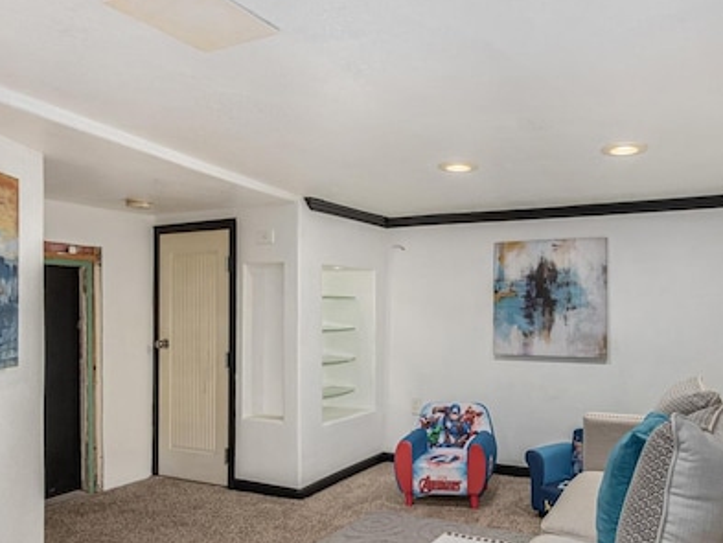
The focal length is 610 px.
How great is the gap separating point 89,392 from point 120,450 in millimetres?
538

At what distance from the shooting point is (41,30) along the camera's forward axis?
6.38 ft

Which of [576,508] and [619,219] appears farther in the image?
[619,219]

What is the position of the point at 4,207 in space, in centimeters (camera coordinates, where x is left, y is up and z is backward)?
(154, 27, -291)

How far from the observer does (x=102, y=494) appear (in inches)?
185

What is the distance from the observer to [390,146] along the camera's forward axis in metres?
3.08

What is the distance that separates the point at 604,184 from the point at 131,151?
279 cm

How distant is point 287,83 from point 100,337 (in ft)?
10.8

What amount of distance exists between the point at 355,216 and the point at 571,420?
239 cm

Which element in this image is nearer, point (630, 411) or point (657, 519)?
point (657, 519)

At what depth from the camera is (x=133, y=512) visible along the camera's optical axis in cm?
424

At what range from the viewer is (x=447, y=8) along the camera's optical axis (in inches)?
65.2

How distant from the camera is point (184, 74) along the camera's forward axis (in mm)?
2239

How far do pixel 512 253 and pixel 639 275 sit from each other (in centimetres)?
101

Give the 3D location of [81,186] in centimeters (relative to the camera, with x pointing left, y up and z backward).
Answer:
(170, 51, -405)

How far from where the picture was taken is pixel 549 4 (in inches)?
63.1

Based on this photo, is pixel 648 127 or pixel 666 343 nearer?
pixel 648 127

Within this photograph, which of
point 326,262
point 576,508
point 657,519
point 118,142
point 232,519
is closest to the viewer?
point 657,519

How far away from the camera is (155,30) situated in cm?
191

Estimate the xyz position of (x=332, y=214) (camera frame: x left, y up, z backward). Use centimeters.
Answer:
(21, 44, -481)

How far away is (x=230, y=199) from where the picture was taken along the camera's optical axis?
444 cm

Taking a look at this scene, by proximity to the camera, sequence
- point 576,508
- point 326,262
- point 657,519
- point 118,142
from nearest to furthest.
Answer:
point 657,519
point 576,508
point 118,142
point 326,262

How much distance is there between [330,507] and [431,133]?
2705 millimetres
